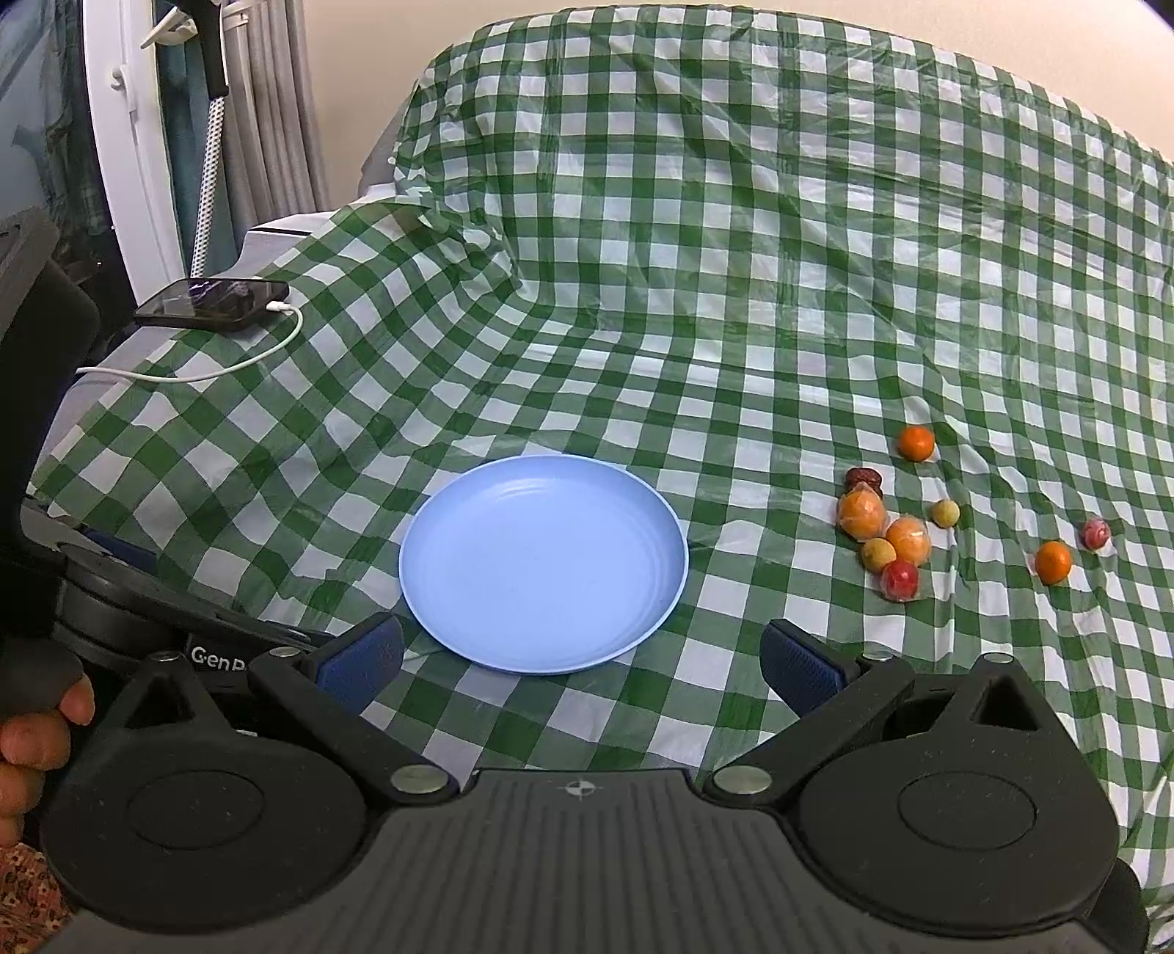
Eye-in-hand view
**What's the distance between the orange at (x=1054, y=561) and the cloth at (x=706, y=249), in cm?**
50 centimeters

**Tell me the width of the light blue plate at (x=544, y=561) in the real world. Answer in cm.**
20 centimeters

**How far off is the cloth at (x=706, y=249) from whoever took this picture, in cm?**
59 centimeters

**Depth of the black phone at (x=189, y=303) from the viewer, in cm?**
37 centimeters

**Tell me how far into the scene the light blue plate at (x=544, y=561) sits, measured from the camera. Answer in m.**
0.39 meters

